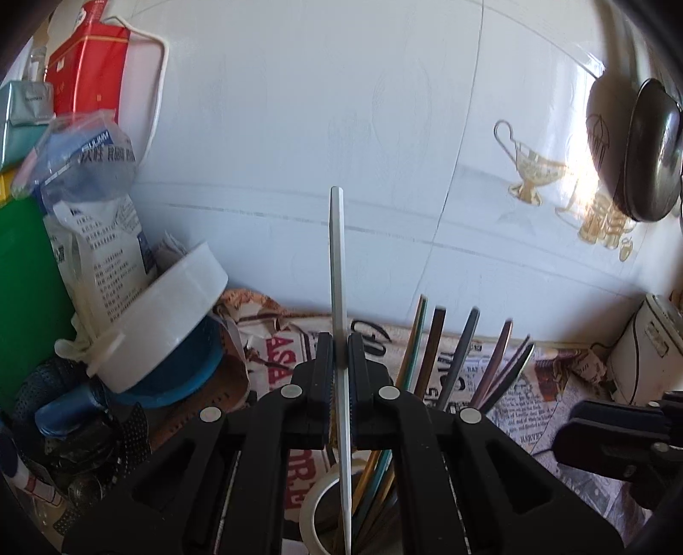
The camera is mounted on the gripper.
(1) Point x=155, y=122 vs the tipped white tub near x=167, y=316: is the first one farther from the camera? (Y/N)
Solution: Y.
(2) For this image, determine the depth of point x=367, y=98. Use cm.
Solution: 20.5 centimetres.
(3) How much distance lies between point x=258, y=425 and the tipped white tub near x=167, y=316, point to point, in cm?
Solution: 13.8 centimetres.
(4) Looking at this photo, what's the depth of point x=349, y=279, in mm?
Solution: 310 millimetres.
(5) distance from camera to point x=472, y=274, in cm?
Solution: 29.5 centimetres.
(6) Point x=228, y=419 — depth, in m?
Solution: 0.066 metres.
